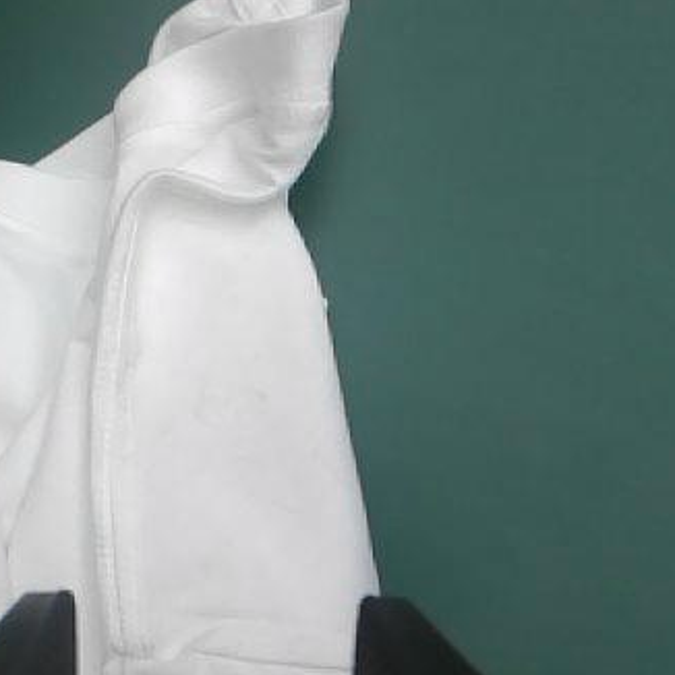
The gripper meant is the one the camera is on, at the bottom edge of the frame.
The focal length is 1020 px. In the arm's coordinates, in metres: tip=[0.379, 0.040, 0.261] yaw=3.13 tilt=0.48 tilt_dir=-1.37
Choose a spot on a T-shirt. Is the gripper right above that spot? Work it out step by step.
T-shirt: pixel (206, 425)
Going straight down, the gripper lands at: (261, 582)
Error right in the picture ≈ -0.015 m
Error up in the picture ≈ 0.040 m
Picture right, in the arm's axes = (cos(yaw), sin(yaw)) = (cos(3.13), sin(3.13)) = (-1.000, 0.012)
Picture up, in the arm's axes = (-sin(yaw), cos(yaw)) = (-0.012, -1.000)
Move = error right · picture right + error up · picture up = -0.015 · (-1.000, 0.012) + 0.040 · (-0.012, -1.000) = (0.015, -0.040) m
Target = tip + move = (0.379, 0.040) + (0.015, -0.040) = (0.394, 0.000) m
Length of the move = √(0.015² + (-0.040)²) = 0.043 m
Lined up (within 0.02 m)? 0.043 ≥ 0.02, so no
